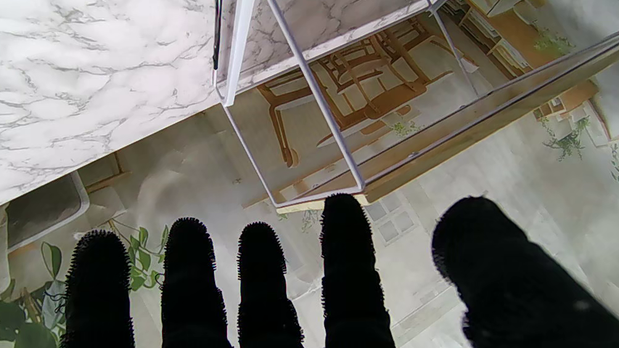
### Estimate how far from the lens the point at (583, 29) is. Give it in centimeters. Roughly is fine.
113 cm

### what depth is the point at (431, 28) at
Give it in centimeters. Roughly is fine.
100 cm

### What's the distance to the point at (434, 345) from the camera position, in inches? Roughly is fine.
28 in

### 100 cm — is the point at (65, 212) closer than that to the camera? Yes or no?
Yes

